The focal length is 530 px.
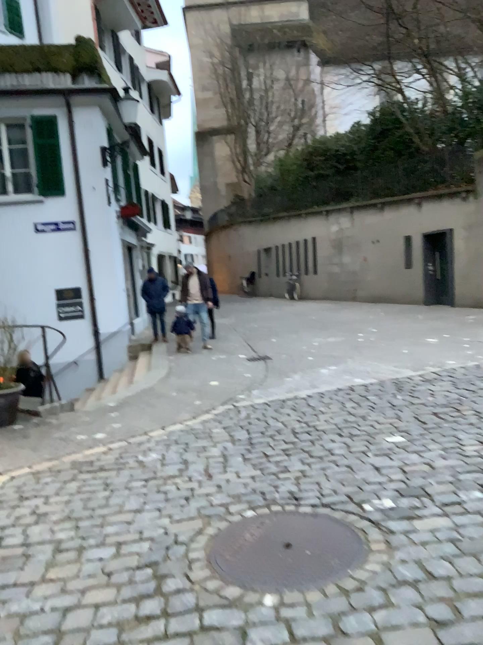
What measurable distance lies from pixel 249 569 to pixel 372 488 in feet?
3.55

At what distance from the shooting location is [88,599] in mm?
2205

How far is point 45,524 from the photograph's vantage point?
9.91 ft

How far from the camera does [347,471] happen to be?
3.42m

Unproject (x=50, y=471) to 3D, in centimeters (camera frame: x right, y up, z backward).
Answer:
(-140, -115, -393)

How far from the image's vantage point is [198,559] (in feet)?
7.94

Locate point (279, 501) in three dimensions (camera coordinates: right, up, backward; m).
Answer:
(0.22, -1.05, -3.00)

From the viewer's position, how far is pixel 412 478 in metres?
3.18

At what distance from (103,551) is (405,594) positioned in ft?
4.68

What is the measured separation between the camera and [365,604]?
6.49 ft

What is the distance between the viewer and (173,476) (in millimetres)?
3576

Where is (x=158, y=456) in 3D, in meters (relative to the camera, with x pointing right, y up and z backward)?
(-0.63, -1.08, -4.08)

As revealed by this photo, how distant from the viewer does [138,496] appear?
326cm

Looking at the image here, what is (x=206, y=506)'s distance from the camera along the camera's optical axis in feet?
9.85
